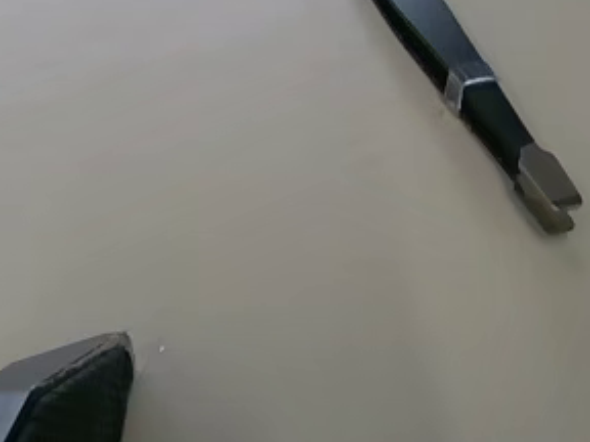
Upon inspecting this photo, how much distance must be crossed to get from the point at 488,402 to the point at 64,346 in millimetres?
54

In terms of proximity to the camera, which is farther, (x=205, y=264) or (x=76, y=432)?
(x=205, y=264)

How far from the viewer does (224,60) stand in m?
0.142

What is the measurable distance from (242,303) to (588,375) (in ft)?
0.158

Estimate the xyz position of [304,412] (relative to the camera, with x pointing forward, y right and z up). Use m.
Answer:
(0.100, 0.001, -0.024)

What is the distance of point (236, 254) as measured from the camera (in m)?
0.116

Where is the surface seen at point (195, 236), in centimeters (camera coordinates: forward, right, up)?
(11.7, -1.4, -0.2)

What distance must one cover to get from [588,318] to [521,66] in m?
0.046

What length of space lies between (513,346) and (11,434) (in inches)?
2.76

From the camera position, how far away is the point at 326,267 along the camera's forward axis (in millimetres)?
119

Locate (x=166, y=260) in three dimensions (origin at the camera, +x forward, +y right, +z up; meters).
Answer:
(0.114, -0.018, -0.006)

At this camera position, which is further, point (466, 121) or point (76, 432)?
point (466, 121)

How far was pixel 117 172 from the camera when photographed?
12.5cm

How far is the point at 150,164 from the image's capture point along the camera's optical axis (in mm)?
126

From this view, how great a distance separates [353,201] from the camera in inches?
5.03

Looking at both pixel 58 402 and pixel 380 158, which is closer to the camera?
pixel 58 402

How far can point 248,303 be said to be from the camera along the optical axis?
0.111m

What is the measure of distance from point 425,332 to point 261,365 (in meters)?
0.024

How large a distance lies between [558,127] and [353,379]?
0.056 metres

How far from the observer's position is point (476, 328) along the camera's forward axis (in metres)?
0.114

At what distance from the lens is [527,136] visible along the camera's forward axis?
12.2cm
